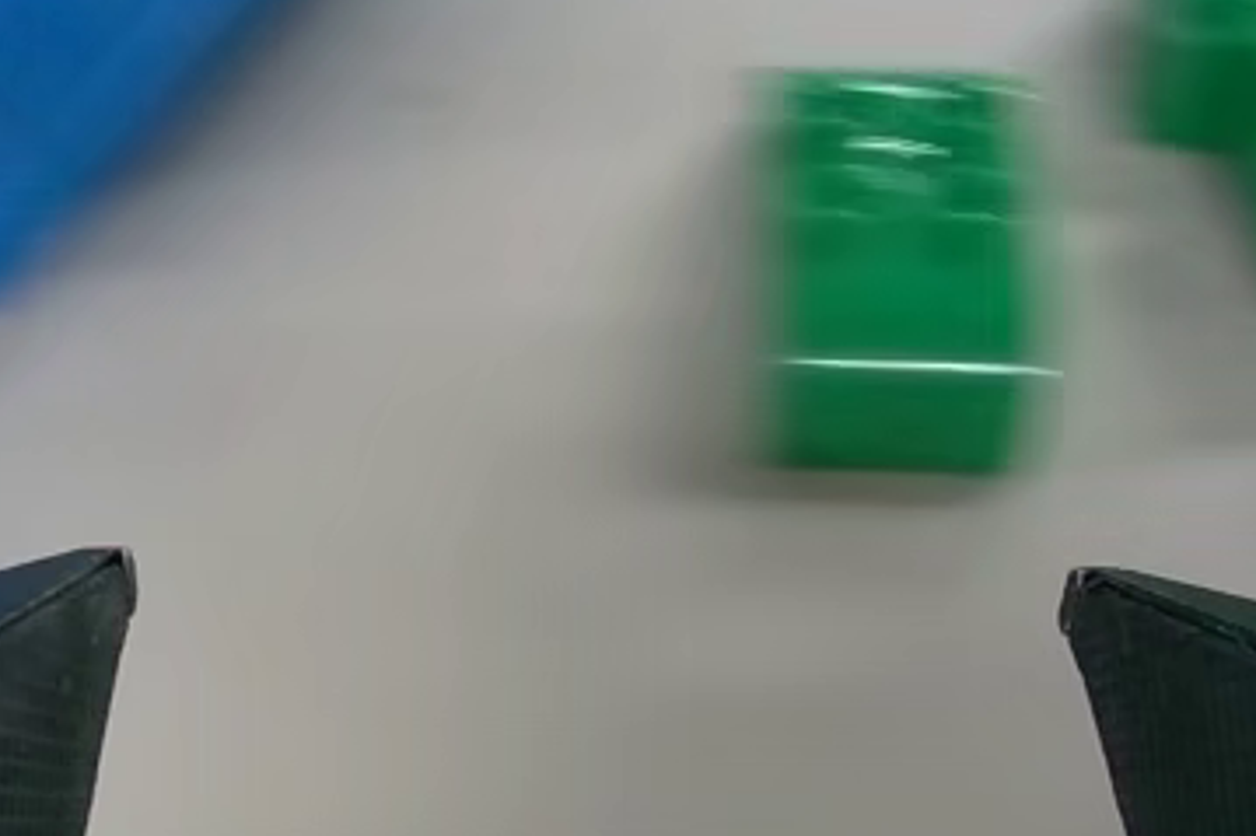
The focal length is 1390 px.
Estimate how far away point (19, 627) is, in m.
0.080
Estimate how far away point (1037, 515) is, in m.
0.154
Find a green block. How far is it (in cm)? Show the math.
Pixel: (904, 372)
Edges: (772, 276), (1024, 272)
Size in pixels = √((1024 - 772)² + (276 - 272)²) = 252 px
True size ≈ 2.9 cm
Distance = focal length × true size / size in pixels = 1390 × 2.9 / 252 = 16.0 cm
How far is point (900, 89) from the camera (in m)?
0.181
